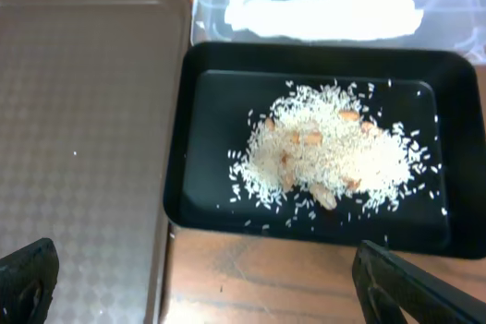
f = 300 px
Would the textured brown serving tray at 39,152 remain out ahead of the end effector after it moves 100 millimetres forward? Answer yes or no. Yes
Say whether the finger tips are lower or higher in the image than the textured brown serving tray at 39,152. The finger tips are lower in the image.
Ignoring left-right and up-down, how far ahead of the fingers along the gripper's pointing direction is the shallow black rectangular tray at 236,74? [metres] I'd say 0.269 metres.
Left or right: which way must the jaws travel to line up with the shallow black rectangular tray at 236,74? From what I can see, right.
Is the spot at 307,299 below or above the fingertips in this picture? In the picture, the spot at 307,299 is below the fingertips.
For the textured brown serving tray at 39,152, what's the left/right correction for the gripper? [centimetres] Around 18.0 centimetres to the left.
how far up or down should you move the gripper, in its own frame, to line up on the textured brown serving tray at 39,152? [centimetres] Move the gripper 6.1 centimetres down.
